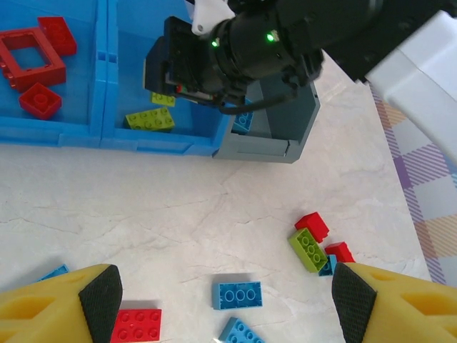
Q1. Would the gripper have to move left or right to meet the lime green brick near [302, 241]? Tell me briefly.
A1. Right, that's it.

Q2. Estimate how far the blue bin near [75, 126] sits to the left or right of the gripper tips. Report lengths in m. Tell me briefly.
A2. 0.165 m left, roughly.

Q3. Which way should the end effector shift to line up with the grey bin near [280, 130], left or right? Tell me briefly.
A3. Hmm, right.

Q4. Along the viewing direction, how far away is the grey bin near [280, 130]? Report lengths in m. Tell me briefly.
A4. Depth: 0.496 m.

